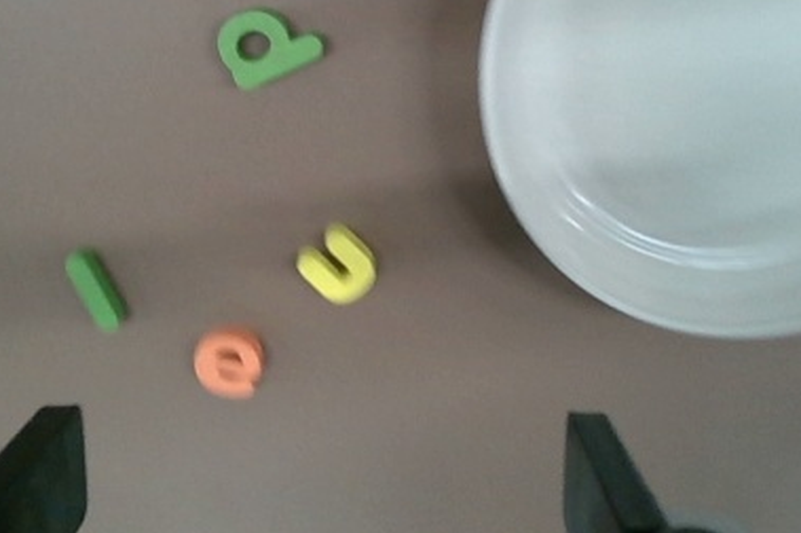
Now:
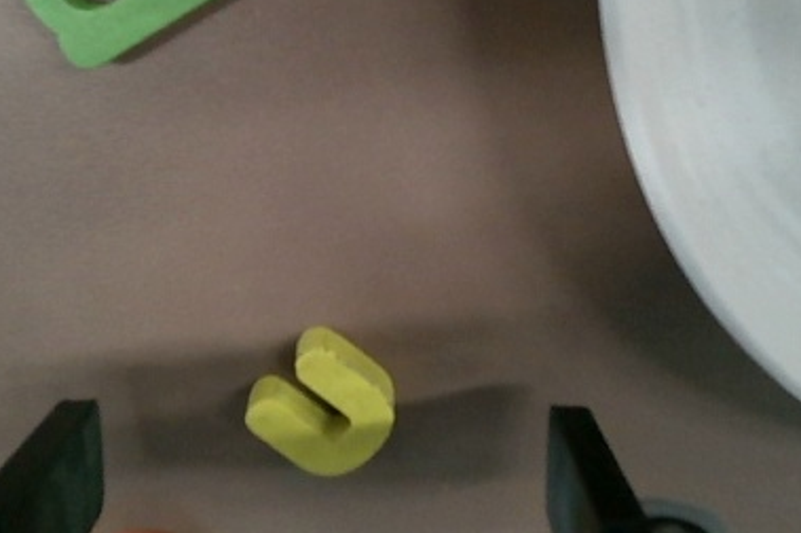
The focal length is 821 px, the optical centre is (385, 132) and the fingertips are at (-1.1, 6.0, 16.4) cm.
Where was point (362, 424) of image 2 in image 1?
[358, 276]
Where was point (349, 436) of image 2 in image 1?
[351, 282]
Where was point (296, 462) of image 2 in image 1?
[322, 292]
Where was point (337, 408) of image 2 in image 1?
[346, 266]
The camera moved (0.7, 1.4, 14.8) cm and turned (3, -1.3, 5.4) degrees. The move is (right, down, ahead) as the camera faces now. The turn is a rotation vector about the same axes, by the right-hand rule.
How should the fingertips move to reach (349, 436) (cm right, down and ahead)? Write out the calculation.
Match in image 1: (351, 282)
Lens distortion: small
Corrected for the turn = (351, 282) rotated by (-3, 1.3, -5.4) degrees = (386, 328)
Disparity in y = 328 - 436 = -108 px
Pixels from centre = 328 - 132 = 196 px
Depth = (focal length · move down - pixels from centre · move ahead) / disparity = (821 · 1.4 - 196 · 14.8) / (-108) = (1149.4 - 2900.8) / (-108) = -1751.4 / (-108) = 16.2 cm
Right of the camera = (x - centre x) · depth / focal length = (349 - 385) · 16.2 / 821 = -0.7 cm
Down from the camera = (y - centre y) · depth / focal length = (436 - 132) · 16.2 / 821 = 6.0 cm
Offset = (right, down, depth) - fingertips = (-0.7, 6.0, 16.2) - (-1.1, 6.0, 16.4) = (0.4, 0.0, -0.2) cm
Would the fingertips close on that exact spot? yes
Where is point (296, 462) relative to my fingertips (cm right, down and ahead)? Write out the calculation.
Match in image 1: (322, 292)
Lens distortion: small
Corrected for the turn = (322, 292) rotated by (-3, 1.3, -5.4) degrees = (358, 341)
Disparity in y = 341 - 462 = -121 px
Pixels from centre = 341 - 132 = 209 px
Depth = (focal length · move down - pixels from centre · move ahead) / disparity = (821 · 1.4 - 209 · 14.8) / (-121) = (1149.4 - 3093.2) / (-121) = -1943.8 / (-121) = 16.1 cm
Right of the camera = (x - centre x) · depth / focal length = (296 - 385) · 16.1 / 821 = -1.7 cm
Down from the camera = (y - centre y) · depth / focal length = (462 - 132) · 16.1 / 821 = 6.5 cm
Offset = (right, down, depth) - fingertips = (-1.7, 6.5, 16.1) - (-1.1, 6.0, 16.4) = (-0.6, 0.5, -0.3) cm
Would the fingertips close on that exact spot? yes
